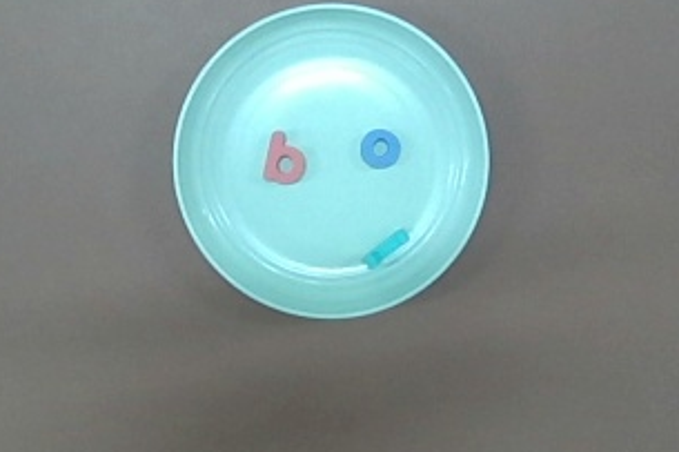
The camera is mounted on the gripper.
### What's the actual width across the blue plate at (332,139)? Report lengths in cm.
19.7 centimeters

